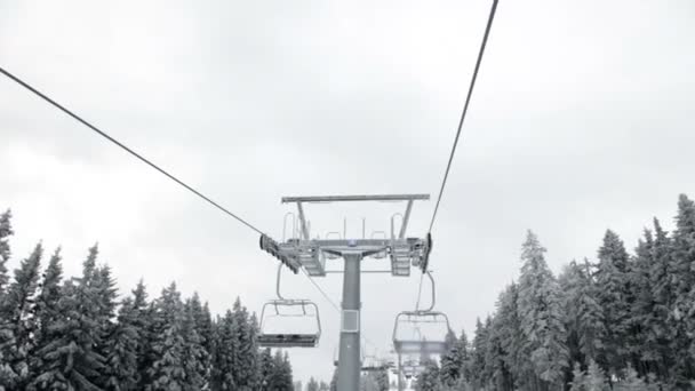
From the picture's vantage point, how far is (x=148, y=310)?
3972 cm

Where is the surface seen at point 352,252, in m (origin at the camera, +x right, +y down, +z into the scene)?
(0.15, 1.67, 14.78)

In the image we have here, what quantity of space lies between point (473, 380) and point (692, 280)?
41.1m

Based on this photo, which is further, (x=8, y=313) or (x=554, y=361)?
(x=554, y=361)

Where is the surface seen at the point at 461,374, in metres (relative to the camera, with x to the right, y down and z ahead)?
(16.98, 26.71, 74.62)

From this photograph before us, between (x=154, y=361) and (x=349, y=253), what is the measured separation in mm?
29994

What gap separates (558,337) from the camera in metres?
39.3

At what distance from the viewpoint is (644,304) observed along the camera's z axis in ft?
131

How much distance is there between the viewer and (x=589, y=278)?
44.8m

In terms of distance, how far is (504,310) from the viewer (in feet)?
176

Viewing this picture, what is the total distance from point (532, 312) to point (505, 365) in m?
18.6

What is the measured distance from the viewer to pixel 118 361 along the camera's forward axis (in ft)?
111

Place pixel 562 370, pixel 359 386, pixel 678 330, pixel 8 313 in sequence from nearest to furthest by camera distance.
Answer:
pixel 359 386 → pixel 8 313 → pixel 678 330 → pixel 562 370

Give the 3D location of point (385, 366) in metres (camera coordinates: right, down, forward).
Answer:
(5.65, 25.20, 73.69)

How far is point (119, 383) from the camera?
112ft

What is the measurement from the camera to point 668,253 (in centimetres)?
3712

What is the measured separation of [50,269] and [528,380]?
4378 cm

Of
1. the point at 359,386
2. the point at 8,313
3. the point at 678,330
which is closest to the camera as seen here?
the point at 359,386

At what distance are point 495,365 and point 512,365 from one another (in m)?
8.94

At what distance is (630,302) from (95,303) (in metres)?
42.5

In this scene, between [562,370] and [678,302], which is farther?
[562,370]

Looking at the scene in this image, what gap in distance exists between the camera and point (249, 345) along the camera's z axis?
57.7m

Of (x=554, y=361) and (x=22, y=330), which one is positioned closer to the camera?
(x=22, y=330)
